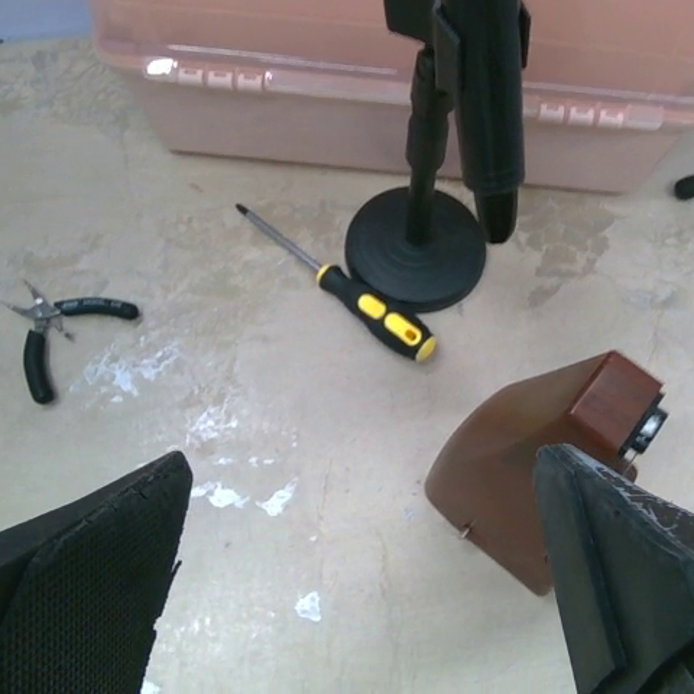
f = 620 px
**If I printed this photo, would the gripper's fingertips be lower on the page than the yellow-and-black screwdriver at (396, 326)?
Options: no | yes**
yes

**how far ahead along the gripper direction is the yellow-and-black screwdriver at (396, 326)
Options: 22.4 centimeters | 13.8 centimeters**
22.4 centimeters

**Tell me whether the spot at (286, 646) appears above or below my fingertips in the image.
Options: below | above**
below

